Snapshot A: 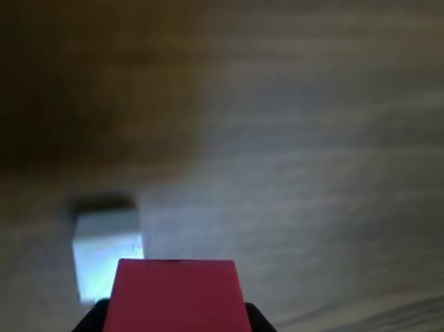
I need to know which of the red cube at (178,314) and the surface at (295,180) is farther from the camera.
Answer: The surface at (295,180).
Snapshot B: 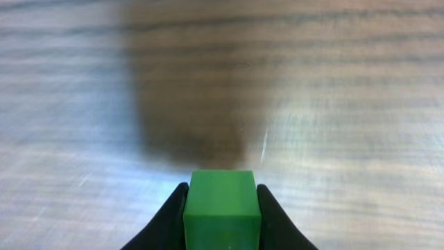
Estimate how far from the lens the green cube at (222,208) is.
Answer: 8cm.
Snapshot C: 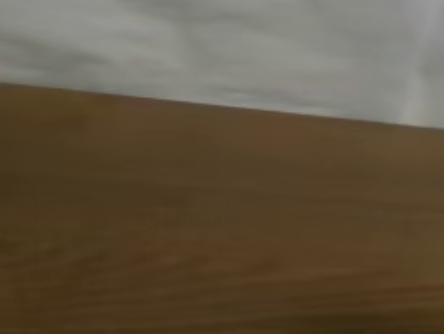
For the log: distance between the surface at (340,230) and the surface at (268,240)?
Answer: 6cm.
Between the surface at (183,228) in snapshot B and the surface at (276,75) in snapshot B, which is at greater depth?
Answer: The surface at (276,75) in snapshot B.
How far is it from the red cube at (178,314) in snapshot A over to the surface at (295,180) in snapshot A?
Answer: 12cm.
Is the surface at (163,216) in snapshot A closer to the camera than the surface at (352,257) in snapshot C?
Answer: Yes.
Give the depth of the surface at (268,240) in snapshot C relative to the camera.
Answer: 44cm.
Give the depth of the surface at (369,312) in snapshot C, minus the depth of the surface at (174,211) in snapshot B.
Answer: 31cm.
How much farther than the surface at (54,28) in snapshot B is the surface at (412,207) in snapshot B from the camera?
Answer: 4cm.
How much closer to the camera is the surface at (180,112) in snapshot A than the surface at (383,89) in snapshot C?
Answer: 48cm.
